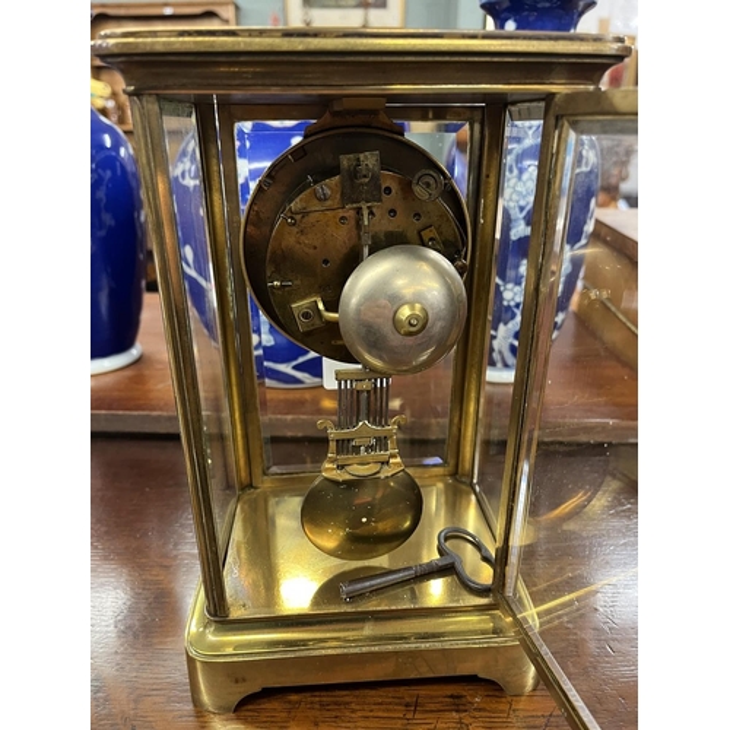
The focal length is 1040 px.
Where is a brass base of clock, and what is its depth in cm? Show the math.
Location: (337, 629)
Edge pixels: (191, 612), (498, 606)
Apparent size = √((498 - 191)² + (612 - 606)²) = 307 px
Physical size ≈ 14.7 cm
Depth = focal length × physical size / apparent size = 1040 × 14.7 / 307 = 49.8 cm
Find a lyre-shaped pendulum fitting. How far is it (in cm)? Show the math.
Location: (362, 476)
Edge pixels: (358, 559), (365, 371)
Apparent size = √((365 - 358)² + (559 - 371)²) = 188 px
Physical size ≈ 9.3 cm
Depth = focal length × physical size / apparent size = 1040 × 9.3 / 188 = 51.4 cm
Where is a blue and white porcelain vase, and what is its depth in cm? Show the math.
Location: (114, 247)
Edge pixels: (105, 118), (117, 367)
Apparent size = √((117 - 105)² + (367 - 118)²) = 249 px
Physical size ≈ 17.4 cm
Depth = focal length × physical size / apparent size = 1040 × 17.4 / 249 = 72.7 cm
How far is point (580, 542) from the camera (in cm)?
55.5
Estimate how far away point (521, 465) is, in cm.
48.8
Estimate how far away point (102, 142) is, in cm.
69.7
